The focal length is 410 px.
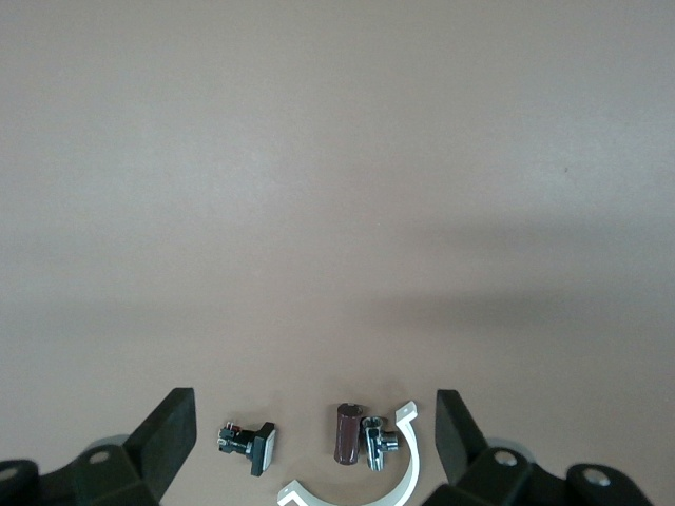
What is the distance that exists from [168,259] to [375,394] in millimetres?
283

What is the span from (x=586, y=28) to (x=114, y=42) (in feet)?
1.595

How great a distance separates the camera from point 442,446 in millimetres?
139

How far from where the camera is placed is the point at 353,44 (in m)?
0.418

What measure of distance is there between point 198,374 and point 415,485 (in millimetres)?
279

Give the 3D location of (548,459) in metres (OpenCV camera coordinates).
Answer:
(0.245, 0.237, 0.477)

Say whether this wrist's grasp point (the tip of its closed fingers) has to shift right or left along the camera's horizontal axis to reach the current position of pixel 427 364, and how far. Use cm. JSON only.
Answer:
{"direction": "right", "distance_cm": 10.9}

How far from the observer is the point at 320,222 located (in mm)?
446

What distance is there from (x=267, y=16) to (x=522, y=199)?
32.8cm

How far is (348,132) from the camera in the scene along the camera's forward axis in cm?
43.1

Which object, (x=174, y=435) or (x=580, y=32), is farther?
(x=580, y=32)

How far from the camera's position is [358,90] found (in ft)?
1.392

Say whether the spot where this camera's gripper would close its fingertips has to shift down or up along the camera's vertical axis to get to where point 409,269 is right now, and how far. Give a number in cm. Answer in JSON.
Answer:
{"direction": "up", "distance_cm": 4.9}

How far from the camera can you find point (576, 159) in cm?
42.6

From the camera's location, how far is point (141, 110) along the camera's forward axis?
1.428 ft

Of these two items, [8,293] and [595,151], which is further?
[8,293]

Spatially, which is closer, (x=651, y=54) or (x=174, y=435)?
(x=174, y=435)

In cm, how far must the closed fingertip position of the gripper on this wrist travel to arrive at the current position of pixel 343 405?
32.6

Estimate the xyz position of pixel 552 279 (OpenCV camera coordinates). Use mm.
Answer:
(232, 24, 446)

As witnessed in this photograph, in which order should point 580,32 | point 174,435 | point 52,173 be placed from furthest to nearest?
point 52,173 > point 580,32 > point 174,435

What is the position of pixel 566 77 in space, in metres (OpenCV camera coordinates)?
(0.231, -0.184, 0.415)

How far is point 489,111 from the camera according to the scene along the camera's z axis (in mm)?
422

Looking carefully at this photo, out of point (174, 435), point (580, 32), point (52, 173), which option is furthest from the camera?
point (52, 173)

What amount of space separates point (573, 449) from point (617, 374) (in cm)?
10.2

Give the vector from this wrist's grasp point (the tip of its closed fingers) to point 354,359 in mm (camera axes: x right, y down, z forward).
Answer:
(26, 55, 303)

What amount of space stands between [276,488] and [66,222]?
1.303 ft

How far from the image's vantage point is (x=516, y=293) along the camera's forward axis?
1.474 feet
